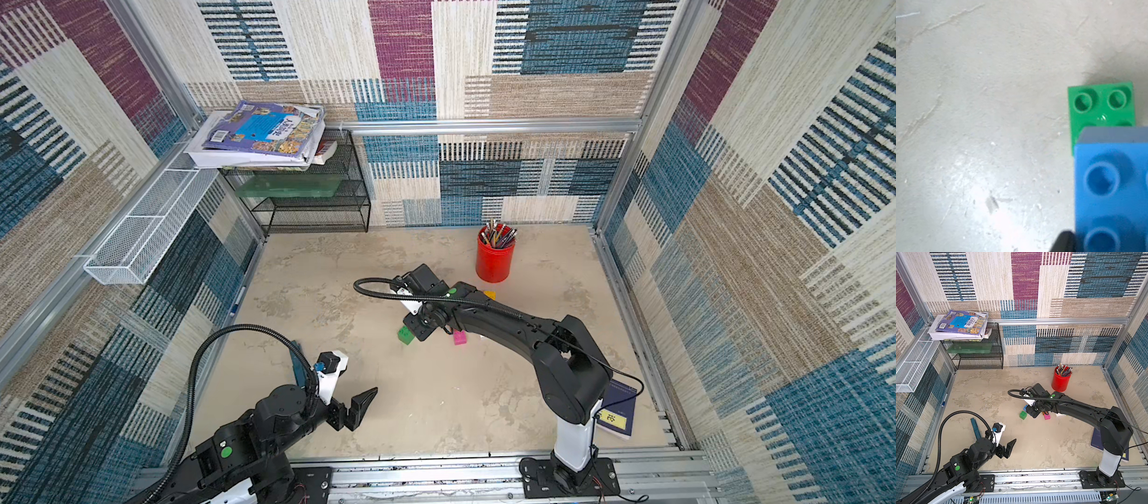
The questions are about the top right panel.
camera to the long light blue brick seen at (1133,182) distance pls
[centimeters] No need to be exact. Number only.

9

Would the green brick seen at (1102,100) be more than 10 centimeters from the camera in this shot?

Yes

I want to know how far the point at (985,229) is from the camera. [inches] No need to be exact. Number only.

9

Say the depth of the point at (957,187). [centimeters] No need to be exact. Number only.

23

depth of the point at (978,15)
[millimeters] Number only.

214

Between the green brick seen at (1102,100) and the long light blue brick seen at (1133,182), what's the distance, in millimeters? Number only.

86

